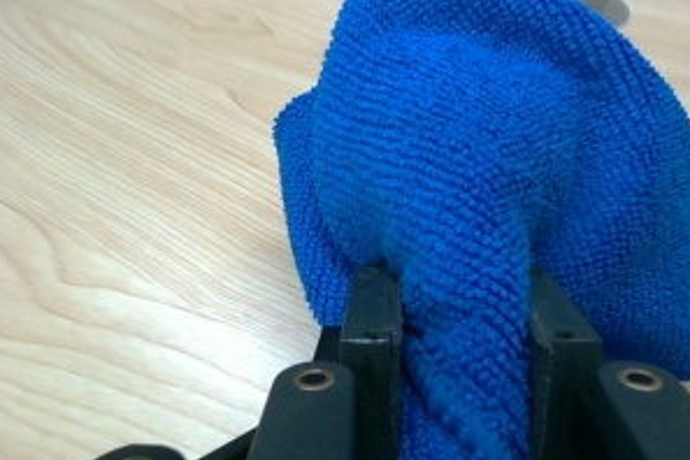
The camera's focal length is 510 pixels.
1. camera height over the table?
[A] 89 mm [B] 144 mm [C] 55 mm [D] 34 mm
[B]
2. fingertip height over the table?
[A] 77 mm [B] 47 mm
[B]
